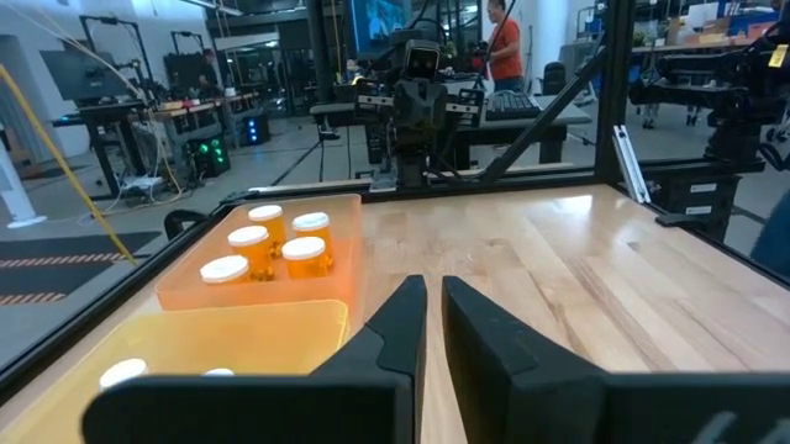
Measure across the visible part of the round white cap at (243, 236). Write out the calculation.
Physical span ≈ 4.6 cm
Endpoints: (227, 240), (267, 232)
Apparent span = √((267 − 227)² + (240 − 232)²) = 41 px
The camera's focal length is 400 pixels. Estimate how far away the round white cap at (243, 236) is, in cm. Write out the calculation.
Distance from the camera = focal length × physical span / apparent span = 400 × 4.6 / 41 = 44.9 cm
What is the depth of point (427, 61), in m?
0.566
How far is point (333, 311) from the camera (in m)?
0.320
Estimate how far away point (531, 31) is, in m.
4.132
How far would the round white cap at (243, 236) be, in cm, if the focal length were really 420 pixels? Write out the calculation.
Distance from the camera = focal length × physical span / apparent span = 420 × 4.6 / 41 = 47.1 cm
